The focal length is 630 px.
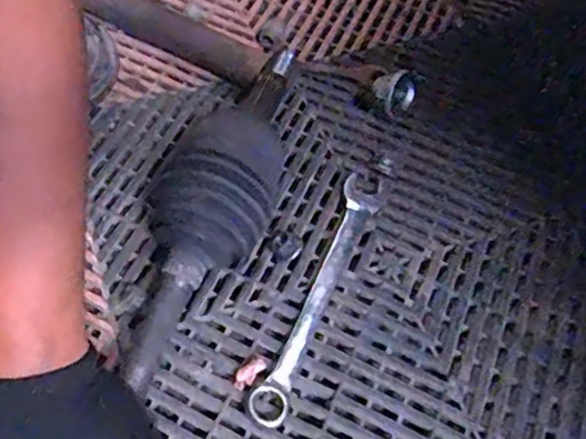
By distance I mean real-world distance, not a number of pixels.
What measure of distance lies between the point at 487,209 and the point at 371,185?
0.089 meters

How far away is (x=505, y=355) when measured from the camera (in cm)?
45.7

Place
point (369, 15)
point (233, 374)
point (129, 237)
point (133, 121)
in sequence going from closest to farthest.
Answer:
point (233, 374) → point (129, 237) → point (133, 121) → point (369, 15)

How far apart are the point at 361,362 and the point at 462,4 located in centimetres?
37.9

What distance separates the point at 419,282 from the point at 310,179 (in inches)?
4.43

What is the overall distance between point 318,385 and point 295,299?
0.061 m

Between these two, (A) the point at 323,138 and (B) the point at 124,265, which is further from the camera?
(A) the point at 323,138

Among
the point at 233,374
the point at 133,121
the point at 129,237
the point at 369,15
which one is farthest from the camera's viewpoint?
the point at 369,15

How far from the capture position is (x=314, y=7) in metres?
0.605

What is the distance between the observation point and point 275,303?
1.467ft

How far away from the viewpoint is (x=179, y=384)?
41.2 cm

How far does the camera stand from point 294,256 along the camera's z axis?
460mm

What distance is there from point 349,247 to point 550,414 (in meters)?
0.163

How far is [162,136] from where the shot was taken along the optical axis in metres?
0.507

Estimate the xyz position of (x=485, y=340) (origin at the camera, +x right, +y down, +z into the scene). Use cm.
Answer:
(13.0, 8.2, 46.2)

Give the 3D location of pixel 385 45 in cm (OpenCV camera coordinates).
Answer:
(8.5, -16.2, 58.5)

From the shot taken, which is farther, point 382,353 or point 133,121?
point 133,121

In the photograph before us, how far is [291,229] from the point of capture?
18.83 inches

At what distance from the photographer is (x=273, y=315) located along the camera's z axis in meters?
0.443

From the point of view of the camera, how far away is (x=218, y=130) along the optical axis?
51.2 centimetres

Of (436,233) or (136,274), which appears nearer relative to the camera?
(136,274)

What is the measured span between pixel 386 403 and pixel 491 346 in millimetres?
90

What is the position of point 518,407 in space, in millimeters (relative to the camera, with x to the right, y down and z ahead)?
(143, 120, 439)
